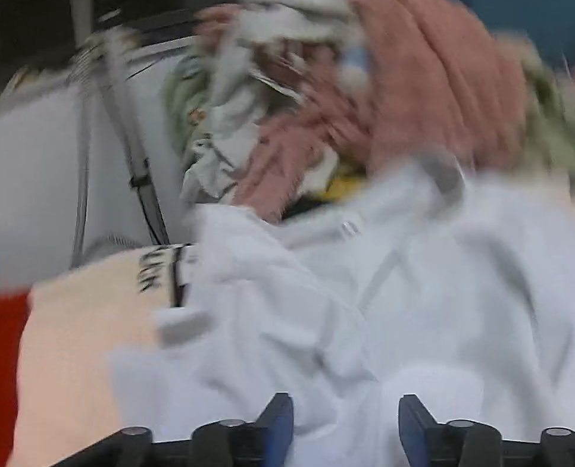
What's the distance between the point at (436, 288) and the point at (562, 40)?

Roughly 168.0 cm

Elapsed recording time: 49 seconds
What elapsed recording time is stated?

The stated elapsed recording time is 49 seconds.

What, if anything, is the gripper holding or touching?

The gripper appears to be at the pale, crumpled fabric, although it is not clear whether it is gripping it.

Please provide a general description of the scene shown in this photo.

Crumpled white or pale fabric fills much of the view, with dark gripper parts visible along the bottom edge. Behind it are heaped fabrics in dusty pink and pale tones, and a thin upright pole stands in front of a pale background on the left. Parts of the image are blurred, and a red area appears at the left edge.

